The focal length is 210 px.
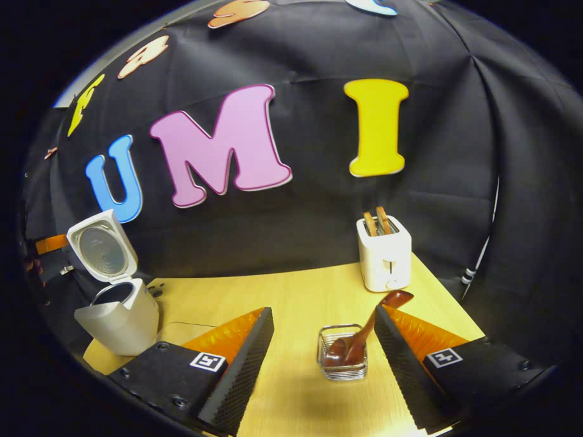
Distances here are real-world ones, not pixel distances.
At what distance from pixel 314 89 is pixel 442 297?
0.664 meters

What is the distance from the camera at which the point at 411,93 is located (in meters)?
0.371

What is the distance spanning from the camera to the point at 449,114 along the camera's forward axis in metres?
0.367

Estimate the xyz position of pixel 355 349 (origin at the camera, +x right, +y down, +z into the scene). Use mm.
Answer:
(92, 230, 242)

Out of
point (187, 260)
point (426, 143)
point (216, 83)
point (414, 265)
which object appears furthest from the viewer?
point (187, 260)

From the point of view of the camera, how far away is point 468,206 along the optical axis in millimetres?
449

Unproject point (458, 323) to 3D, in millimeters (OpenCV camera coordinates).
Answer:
(345, 256, 266)

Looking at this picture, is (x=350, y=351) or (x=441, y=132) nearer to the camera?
(x=350, y=351)

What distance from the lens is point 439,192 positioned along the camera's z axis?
48.9 cm

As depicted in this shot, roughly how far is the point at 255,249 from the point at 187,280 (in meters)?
0.390

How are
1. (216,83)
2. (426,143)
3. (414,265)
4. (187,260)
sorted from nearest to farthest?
(216,83) → (426,143) → (414,265) → (187,260)

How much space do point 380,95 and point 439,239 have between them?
21.11 inches

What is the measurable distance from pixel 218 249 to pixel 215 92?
21.18 inches

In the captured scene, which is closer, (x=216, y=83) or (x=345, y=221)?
(x=216, y=83)

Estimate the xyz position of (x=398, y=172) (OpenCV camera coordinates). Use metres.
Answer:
(0.301, -0.151, 0.510)

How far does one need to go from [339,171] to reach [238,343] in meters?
0.500

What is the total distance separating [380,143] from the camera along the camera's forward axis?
462mm

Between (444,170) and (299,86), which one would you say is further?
(444,170)

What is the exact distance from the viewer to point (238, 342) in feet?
0.316

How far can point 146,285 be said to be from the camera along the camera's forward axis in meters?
0.741

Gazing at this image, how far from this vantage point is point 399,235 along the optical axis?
0.439m

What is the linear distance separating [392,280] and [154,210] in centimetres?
73.3

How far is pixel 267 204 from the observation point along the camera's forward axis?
560 millimetres
